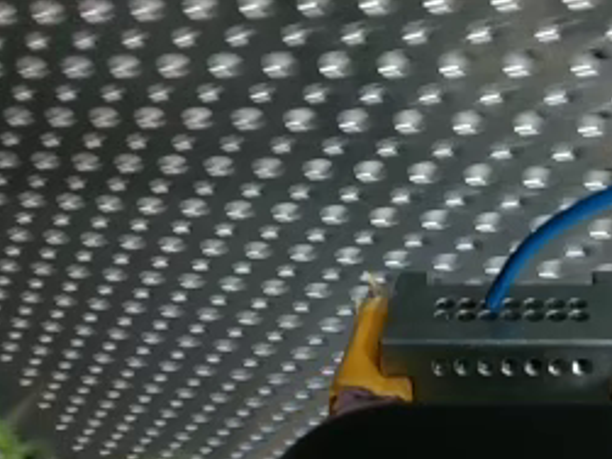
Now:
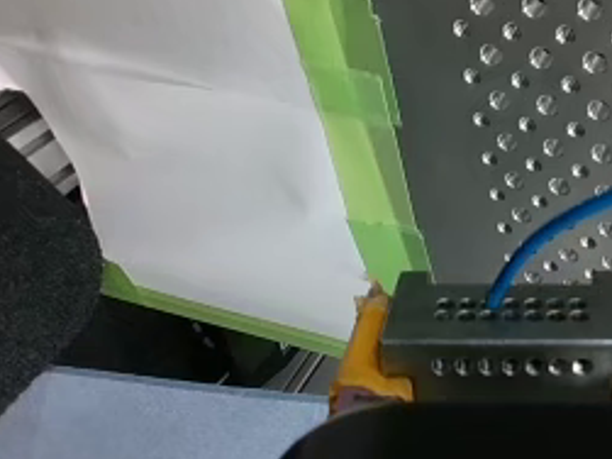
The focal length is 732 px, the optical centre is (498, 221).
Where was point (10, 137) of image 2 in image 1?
out of view
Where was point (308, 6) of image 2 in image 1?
out of view
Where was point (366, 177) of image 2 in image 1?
out of view
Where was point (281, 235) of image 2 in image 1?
out of view
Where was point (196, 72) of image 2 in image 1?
out of view
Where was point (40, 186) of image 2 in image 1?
out of view
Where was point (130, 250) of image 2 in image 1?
out of view
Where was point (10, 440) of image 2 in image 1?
out of view
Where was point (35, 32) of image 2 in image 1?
out of view
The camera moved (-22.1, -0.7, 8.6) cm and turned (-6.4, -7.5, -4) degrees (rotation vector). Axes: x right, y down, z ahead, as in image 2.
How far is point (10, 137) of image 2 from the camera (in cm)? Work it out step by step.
In image 1: out of view, so can't triangulate
Depth ≈ 50.5 cm
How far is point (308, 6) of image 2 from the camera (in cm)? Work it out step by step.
In image 1: out of view, so can't triangulate
Depth ≈ 29.1 cm
